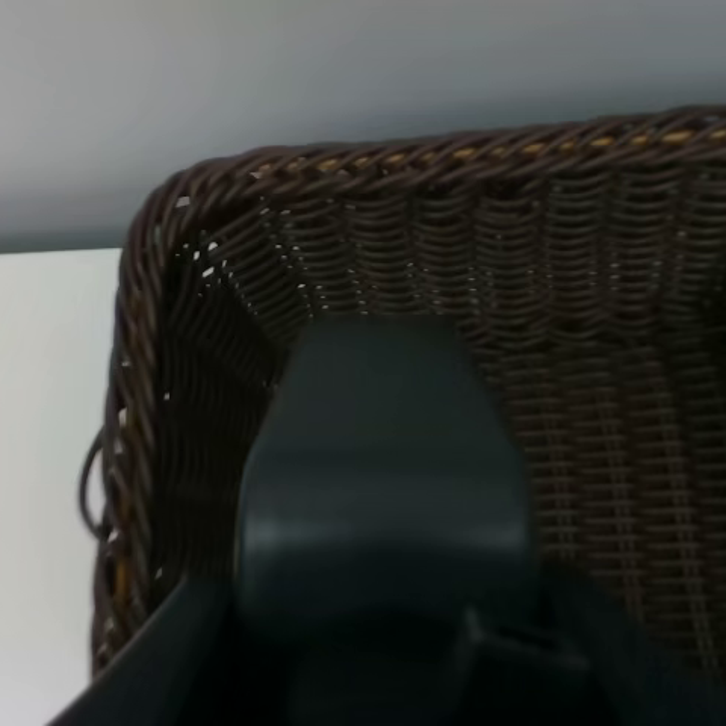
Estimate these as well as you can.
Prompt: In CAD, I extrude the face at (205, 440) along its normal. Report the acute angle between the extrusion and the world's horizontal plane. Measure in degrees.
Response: 8 deg.

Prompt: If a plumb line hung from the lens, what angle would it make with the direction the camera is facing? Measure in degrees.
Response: 18 deg.

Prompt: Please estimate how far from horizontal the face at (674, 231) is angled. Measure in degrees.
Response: 77 deg.

